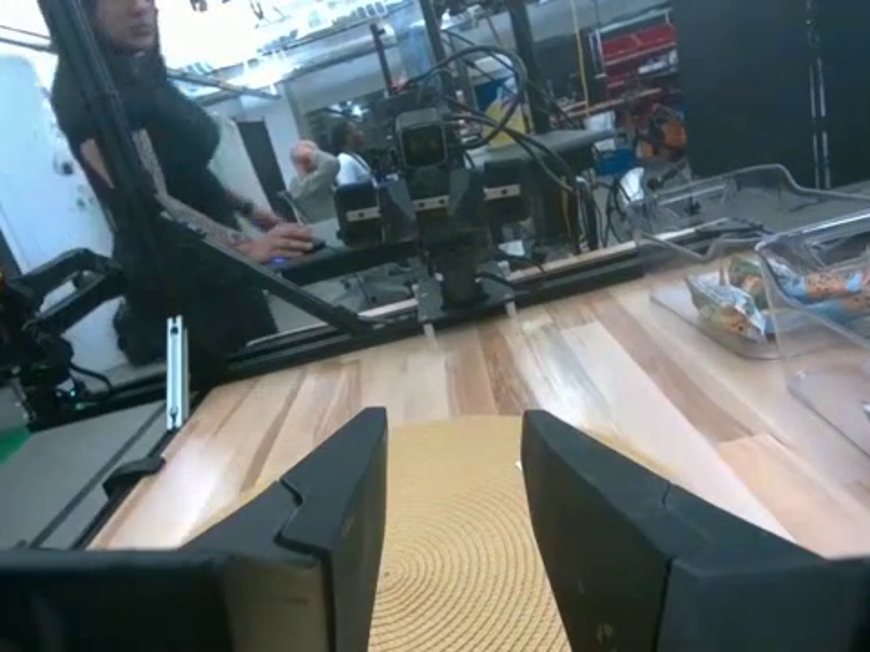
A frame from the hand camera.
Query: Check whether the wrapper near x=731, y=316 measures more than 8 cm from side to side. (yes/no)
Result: No
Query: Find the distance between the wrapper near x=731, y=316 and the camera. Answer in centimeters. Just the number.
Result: 52.0
